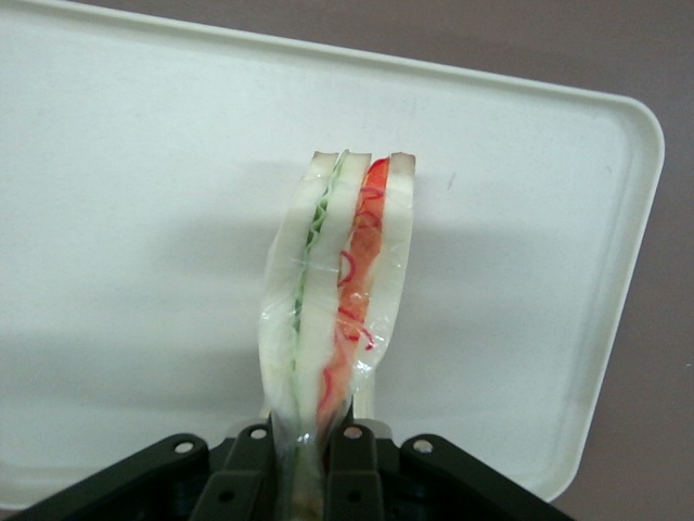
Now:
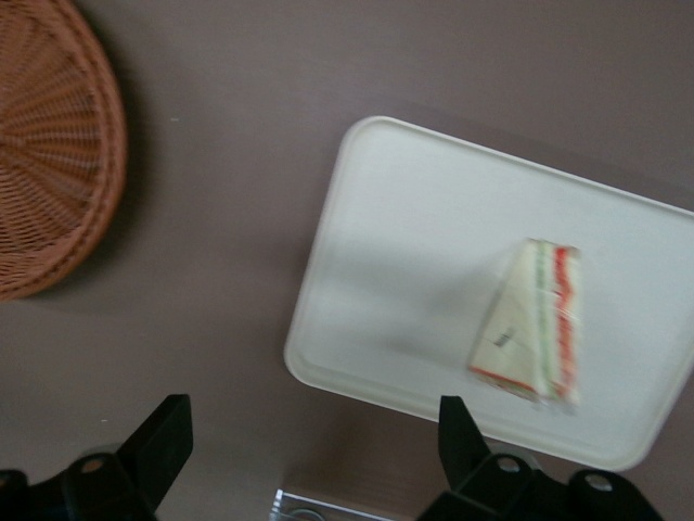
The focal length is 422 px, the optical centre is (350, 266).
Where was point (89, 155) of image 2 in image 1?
out of view
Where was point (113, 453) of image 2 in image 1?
on the gripper
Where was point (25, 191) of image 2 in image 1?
out of view
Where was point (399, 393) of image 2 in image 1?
hidden
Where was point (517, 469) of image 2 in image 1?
on the gripper
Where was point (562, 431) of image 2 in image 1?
hidden
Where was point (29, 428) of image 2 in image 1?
out of view
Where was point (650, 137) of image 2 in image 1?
out of view
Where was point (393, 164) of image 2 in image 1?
[39, 91]
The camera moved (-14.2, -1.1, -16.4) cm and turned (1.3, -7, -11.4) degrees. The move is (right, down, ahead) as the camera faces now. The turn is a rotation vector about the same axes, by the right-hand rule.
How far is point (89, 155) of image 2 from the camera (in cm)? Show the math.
In image 1: out of view, so can't triangulate
Estimated depth ≈ 37.8 cm
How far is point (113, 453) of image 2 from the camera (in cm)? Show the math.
In image 1: it moves with the camera, so can't triangulate
Estimated depth ≈ 11.2 cm
